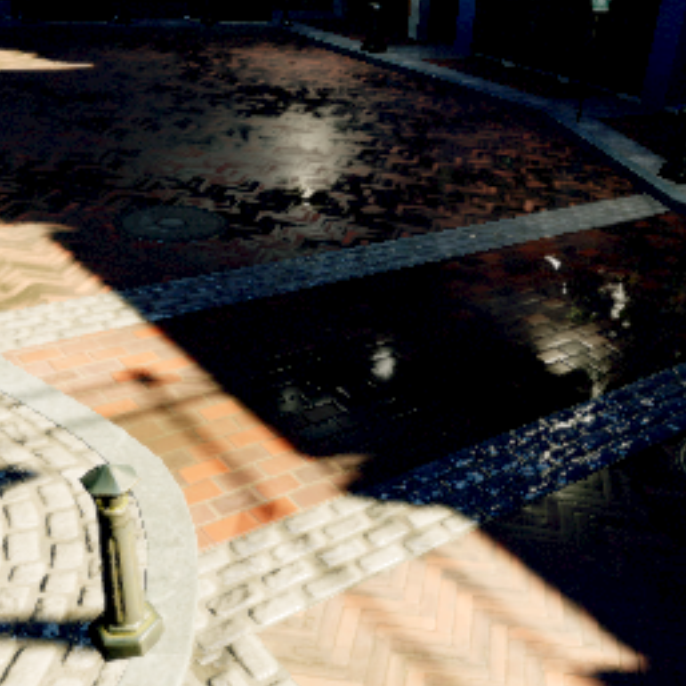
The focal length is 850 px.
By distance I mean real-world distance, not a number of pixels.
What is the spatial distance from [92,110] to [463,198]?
544cm

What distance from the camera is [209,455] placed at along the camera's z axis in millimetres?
4997

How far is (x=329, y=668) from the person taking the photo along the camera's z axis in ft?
11.8

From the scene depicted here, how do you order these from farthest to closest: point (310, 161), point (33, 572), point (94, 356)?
point (310, 161)
point (94, 356)
point (33, 572)

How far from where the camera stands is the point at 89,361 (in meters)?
5.93

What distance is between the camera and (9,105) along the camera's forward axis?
39.7 ft

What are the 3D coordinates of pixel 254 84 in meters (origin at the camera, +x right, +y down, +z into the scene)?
(-1.35, -4.17, 14.67)

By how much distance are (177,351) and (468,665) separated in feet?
10.8

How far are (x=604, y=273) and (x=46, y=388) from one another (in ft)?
16.7

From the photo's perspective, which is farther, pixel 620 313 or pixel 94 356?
pixel 620 313

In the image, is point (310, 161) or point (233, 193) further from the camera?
point (310, 161)

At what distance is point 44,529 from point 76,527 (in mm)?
146

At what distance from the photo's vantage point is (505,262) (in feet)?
26.4

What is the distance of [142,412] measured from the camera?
5.39m

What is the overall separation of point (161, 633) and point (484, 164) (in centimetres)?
877

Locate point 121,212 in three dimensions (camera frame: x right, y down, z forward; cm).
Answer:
(-208, -122, 865)

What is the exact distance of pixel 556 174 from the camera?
1104 cm

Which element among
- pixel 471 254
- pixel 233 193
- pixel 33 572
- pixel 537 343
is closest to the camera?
pixel 33 572

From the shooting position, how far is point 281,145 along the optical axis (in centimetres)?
1132

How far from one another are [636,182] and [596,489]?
700cm

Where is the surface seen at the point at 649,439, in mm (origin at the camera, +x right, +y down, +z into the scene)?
(2015, 634, 5352)

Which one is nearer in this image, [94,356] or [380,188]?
[94,356]

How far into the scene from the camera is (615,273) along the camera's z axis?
7.99 metres
